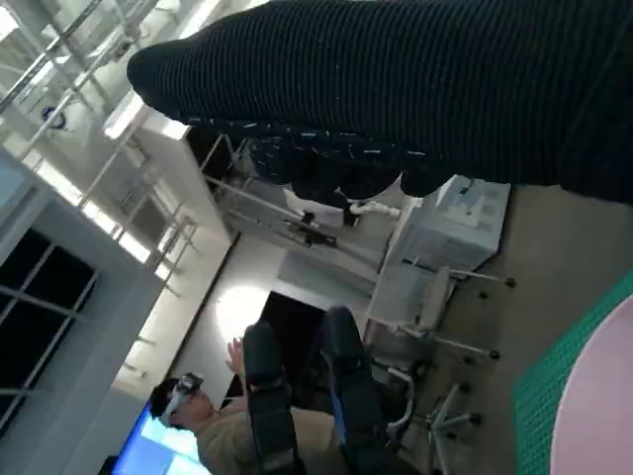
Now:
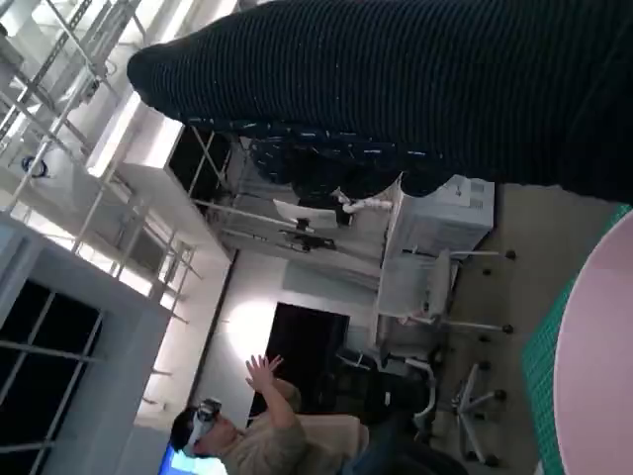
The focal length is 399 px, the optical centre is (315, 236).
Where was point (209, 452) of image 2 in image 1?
[183, 424]
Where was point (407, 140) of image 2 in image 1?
on the gripper
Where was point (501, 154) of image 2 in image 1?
on the gripper
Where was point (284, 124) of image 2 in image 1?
on the gripper
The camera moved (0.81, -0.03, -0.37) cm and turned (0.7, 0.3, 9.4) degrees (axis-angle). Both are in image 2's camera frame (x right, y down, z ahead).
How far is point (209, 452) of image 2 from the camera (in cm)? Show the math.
Same point in image 1: (183, 424)
Lens distortion: small
With the camera's turn undone = (183, 424) rotated by (-0.7, -0.3, -9.4) degrees = (213, 450)
Parallax in x = 213 - 209 = 4 px, too small to triangulate
Estimated depth ≈ 143.5 cm
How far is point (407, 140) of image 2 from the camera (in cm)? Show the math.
Same point in image 1: it moves with the camera, so can't triangulate
Estimated depth ≈ 7.9 cm
